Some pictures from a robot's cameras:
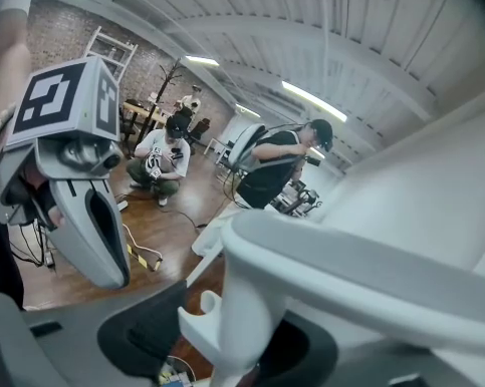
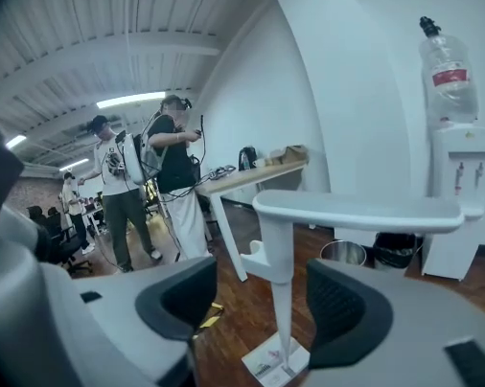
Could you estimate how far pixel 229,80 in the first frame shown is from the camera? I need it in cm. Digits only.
473
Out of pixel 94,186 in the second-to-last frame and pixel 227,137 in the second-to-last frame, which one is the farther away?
pixel 227,137 in the second-to-last frame
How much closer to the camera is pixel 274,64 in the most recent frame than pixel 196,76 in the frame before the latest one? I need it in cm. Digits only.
343
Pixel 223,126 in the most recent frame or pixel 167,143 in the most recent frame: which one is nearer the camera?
pixel 167,143 in the most recent frame
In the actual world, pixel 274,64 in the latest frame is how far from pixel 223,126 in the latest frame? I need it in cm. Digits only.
153
